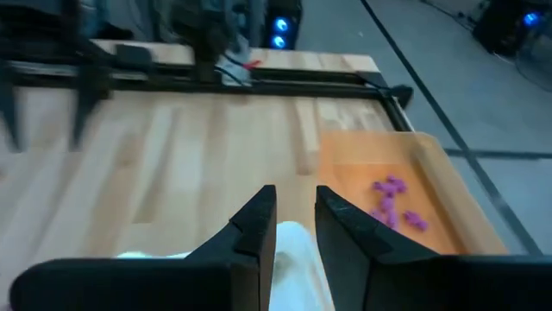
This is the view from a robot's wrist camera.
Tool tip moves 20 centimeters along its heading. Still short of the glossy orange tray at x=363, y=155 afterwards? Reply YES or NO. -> YES
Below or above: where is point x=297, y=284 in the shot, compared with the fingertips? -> below
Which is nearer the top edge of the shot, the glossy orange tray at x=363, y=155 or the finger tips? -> the glossy orange tray at x=363, y=155
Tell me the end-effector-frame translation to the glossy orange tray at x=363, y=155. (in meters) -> 0.133 meters to the right, 0.107 meters down and 0.332 meters forward
